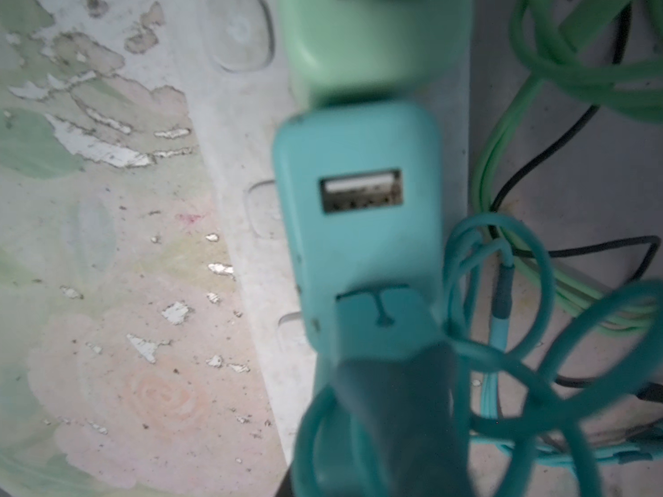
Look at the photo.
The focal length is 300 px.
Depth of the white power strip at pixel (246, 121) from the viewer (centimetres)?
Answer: 9.1
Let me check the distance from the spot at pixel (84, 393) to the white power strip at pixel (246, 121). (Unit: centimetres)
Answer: 15.2
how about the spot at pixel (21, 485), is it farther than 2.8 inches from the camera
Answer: Yes
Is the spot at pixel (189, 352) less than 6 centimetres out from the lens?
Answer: No
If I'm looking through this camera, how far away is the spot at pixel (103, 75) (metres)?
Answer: 0.114
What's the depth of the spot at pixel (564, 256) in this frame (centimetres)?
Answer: 12.4
